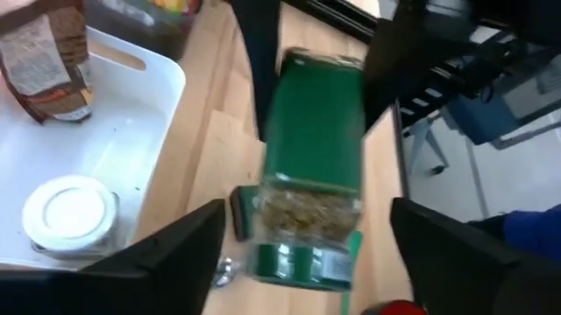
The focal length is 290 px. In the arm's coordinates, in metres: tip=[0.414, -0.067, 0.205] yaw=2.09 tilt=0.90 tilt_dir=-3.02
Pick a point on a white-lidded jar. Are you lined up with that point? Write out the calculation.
White-lidded jar: at (68, 219)
Spot straight below the gripper: (309, 209)
Error right in the image ≈ -0.098 m
Error up in the image ≈ 0.010 m, ignoring height (the point only appears below the landing spot because of the viewpoint)
Image right, in the arm's axes = (cos(yaw), sin(yaw)) = (cos(2.09), sin(2.09)) = (-0.496, 0.868)
Image up, in the arm's axes = (-sin(yaw), cos(yaw)) = (-0.868, -0.496)
Move = error right · image right + error up · image up = -0.098 · (-0.496, 0.868) + 0.010 · (-0.868, -0.496) = (0.040, -0.090) m
Goal = tip + move = (0.414, -0.067) + (0.040, -0.090) = (0.454, -0.157) m
Distance to move = √(0.040² + (-0.090)²) = 0.098 m
Lined up (within 0.02 m)? 0.098 ≥ 0.02, so no
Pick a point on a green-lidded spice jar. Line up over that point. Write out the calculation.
Green-lidded spice jar: at (307, 218)
Spot straight below the gripper: (309, 209)
Error right in the image ≈ -0.001 m
Error up in the image ≈ -0.003 m
Image right, in the arm's axes = (cos(yaw), sin(yaw)) = (cos(2.09), sin(2.09)) = (-0.496, 0.868)
Image up, in the arm's axes = (-sin(yaw), cos(yaw)) = (-0.868, -0.496)
Move = error right · image right + error up · image up = -0.001 · (-0.496, 0.868) + (-0.003) · (-0.868, -0.496) = (0.003, 0.001) m
Goal = tip + move = (0.414, -0.067) + (0.003, 0.001) = (0.417, -0.066) m
Distance to move = √(0.003² + 0.001²) = 0.003 m
Lined up before moving (within 0.02 m)? 0.003 < 0.02, so yes
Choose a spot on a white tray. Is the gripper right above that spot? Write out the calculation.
White tray: at (106, 149)
Spot straight below the gripper: (309, 209)
Error right in the image ≈ -0.109 m
Error up in the image ≈ 0.106 m
Image right, in the arm's axes = (cos(yaw), sin(yaw)) = (cos(2.09), sin(2.09)) = (-0.496, 0.868)
Image up, in the arm's axes = (-sin(yaw), cos(yaw)) = (-0.868, -0.496)
Move = error right · image right + error up · image up = -0.109 · (-0.496, 0.868) + 0.106 · (-0.868, -0.496) = (-0.038, -0.147) m
Goal = tip + move = (0.414, -0.067) + (-0.038, -0.147) = (0.376, -0.214) m
Distance to move = √((-0.038)² + (-0.147)²) = 0.152 m
Lined up (within 0.02 m)? 0.152 ≥ 0.02, so no
